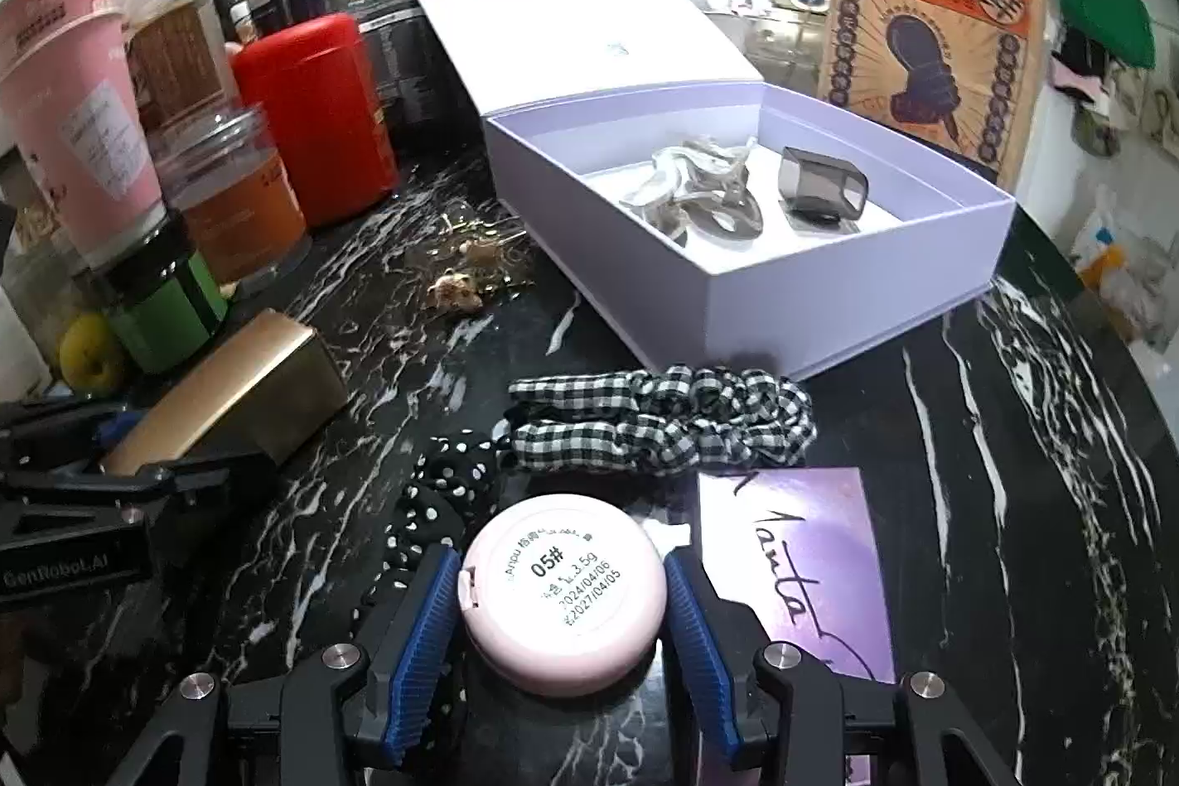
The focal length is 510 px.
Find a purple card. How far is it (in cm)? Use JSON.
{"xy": [797, 561], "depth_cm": 11.5}
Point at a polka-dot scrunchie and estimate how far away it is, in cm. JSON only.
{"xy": [441, 494], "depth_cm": 13.0}
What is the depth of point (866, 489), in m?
0.142
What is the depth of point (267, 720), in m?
0.061
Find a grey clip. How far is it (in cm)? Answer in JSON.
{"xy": [822, 184], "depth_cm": 22.6}
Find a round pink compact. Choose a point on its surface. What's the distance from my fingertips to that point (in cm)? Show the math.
Where the fingertips would meet: pixel (566, 562), depth ≈ 12.9 cm
Round pink compact: pixel (565, 594), depth ≈ 10.8 cm
Ahead = object depth - fingertip depth = 10.8 - 12.9 = -2.1 cm
Right of the fingertips ≈ 0.0 cm
Down from the fingertips ≈ 0.1 cm
Distance = √(ahead² + right² + down²) = √((-2.1)² + 0.0² + 0.1²) = 2.1 cm
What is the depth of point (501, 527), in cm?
11.9
